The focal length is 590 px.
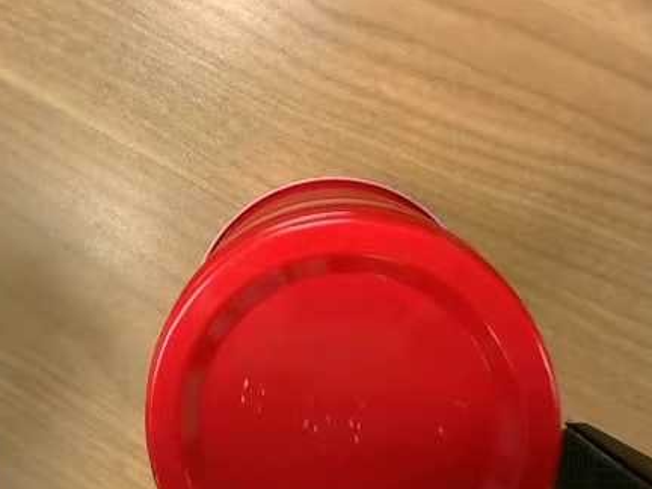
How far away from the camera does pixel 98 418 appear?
200 millimetres

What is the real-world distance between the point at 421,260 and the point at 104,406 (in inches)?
6.12

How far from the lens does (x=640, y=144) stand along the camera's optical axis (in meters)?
0.20

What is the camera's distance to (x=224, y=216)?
200mm

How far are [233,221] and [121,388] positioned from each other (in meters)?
0.07

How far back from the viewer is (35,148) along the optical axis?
19.9cm

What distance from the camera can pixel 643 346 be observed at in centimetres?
20.2

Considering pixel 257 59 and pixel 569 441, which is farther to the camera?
pixel 257 59

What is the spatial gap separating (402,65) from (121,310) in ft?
0.42

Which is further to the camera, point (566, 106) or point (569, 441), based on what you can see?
point (566, 106)

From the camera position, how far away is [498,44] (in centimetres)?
20.1

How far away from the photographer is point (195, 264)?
0.20 meters

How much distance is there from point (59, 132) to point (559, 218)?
174mm

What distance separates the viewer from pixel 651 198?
0.661 feet

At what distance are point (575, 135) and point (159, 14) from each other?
0.483ft

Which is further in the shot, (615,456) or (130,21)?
(130,21)

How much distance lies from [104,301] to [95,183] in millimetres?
42

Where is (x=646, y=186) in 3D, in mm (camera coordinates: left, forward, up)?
(-104, 201, 19)

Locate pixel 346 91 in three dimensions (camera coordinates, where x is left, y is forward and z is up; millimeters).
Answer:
(-7, 200, 52)

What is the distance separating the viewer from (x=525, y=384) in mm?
87

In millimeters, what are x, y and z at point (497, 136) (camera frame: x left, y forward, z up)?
(-57, 201, 36)
